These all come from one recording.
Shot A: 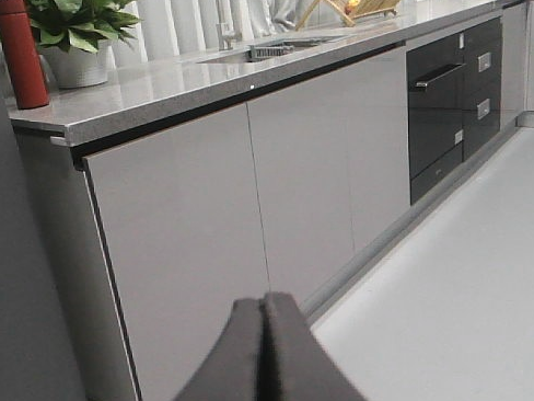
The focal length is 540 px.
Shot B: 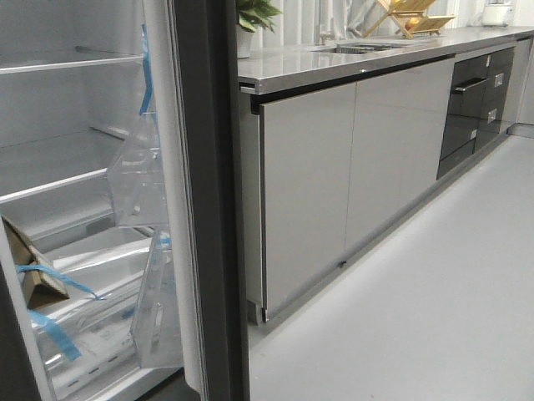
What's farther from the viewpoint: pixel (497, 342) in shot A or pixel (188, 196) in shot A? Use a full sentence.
Between pixel (497, 342) in shot A and pixel (188, 196) in shot A, the object deeper in the scene is pixel (497, 342) in shot A.
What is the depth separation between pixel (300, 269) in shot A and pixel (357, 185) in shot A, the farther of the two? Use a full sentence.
The depth gap between pixel (300, 269) in shot A and the farther pixel (357, 185) in shot A is 0.26 m.
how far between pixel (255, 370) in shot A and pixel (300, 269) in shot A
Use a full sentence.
distance from pixel (255, 370) in shot A to pixel (300, 269) in shot A is roughly 1.56 m
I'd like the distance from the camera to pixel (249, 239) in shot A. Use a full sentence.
From the lens, pixel (249, 239) in shot A is about 1.41 m away.
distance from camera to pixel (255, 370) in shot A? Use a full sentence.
Judging by eye, pixel (255, 370) in shot A is 0.08 m from the camera.
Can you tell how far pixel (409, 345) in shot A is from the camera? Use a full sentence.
The z-distance from the camera to pixel (409, 345) in shot A is 1.49 m.
